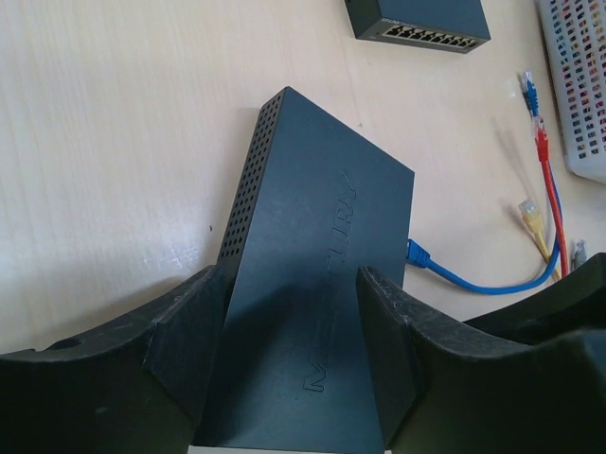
**I need to know: is the surface at 20,130 over 90 mm from the camera? Yes or no?**
yes

**closest to cam between the surface at 51,395 and the surface at 418,96?**
the surface at 51,395

**Estimate the camera's range to the surface at 295,241.**
160 mm

**The surface at 209,207 or the surface at 582,221, farther from camera?**
the surface at 582,221

**Please tell me the depth of the surface at 119,338 as seen from the camera.**
78 mm

